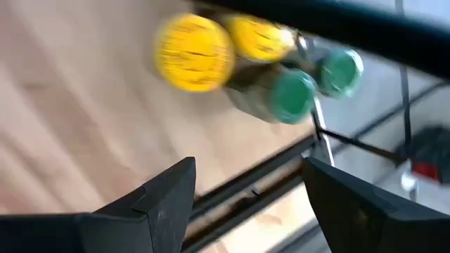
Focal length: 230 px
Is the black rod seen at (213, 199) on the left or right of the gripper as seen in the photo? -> Left
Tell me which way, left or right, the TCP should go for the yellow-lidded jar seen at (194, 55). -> Left
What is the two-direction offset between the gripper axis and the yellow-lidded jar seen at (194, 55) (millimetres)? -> Left: 33 mm / up: 48 mm
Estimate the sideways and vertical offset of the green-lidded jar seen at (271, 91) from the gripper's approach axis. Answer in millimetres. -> Right: 22 mm / up: 21 mm
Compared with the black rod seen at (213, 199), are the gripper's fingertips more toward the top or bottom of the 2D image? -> Top
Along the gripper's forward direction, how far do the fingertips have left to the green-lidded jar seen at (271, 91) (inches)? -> Roughly 3.1 in
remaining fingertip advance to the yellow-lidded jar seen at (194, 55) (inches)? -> Roughly 2.3 in
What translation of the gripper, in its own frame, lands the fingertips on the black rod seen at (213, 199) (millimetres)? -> Left: 34 mm / down: 159 mm / forward: 180 mm
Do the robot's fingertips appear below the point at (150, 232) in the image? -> Nope
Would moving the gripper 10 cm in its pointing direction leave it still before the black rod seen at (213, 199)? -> Yep
